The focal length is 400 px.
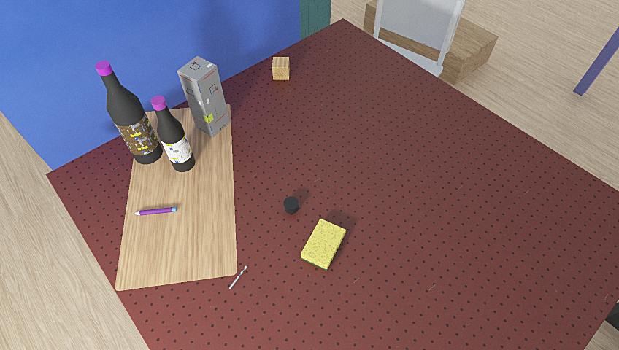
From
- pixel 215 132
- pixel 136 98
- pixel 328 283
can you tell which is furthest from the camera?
pixel 215 132

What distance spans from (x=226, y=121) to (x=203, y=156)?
0.423ft

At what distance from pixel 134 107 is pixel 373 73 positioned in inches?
28.96

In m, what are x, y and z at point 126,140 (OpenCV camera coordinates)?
(-0.459, -0.087, 0.995)

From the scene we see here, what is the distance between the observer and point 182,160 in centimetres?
101.8

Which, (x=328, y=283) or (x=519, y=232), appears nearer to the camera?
(x=328, y=283)

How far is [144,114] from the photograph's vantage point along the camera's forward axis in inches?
38.48

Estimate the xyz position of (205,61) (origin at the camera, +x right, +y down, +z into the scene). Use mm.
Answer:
(-262, -286, 1000)

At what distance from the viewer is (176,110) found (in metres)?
1.190

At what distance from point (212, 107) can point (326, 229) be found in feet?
1.470

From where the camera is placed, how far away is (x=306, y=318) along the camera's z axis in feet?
2.731

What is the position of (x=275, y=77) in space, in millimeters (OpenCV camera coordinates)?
(-108, -310, 1263)

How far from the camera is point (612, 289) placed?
86.8 cm

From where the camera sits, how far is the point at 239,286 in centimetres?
87.2

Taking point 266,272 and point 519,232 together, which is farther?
point 519,232

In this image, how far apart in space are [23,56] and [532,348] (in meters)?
1.432

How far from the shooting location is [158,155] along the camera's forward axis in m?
1.072

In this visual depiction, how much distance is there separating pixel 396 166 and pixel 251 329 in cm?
55.1

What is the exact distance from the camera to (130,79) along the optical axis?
1.345 m

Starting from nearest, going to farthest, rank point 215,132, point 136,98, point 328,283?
point 328,283, point 136,98, point 215,132

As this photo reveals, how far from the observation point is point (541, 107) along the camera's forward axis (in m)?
2.519

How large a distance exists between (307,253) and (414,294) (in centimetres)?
24.8

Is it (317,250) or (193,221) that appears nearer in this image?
(317,250)
